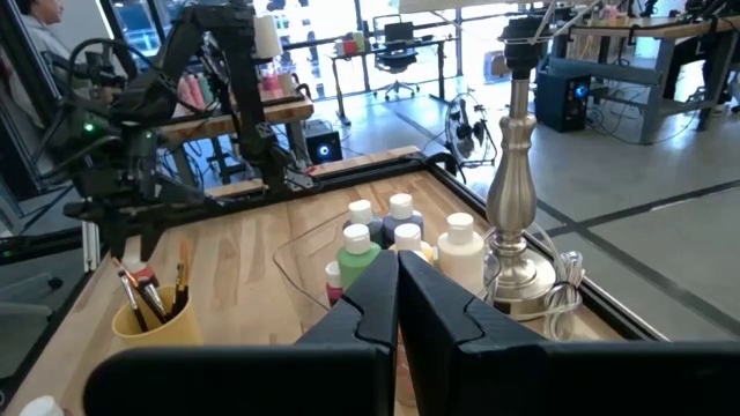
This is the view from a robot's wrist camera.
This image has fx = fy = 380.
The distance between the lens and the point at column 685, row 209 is 208cm.
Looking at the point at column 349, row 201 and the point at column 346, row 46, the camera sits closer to the point at column 349, row 201.
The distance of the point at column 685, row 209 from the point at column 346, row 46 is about 303cm.
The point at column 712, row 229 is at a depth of 189cm.
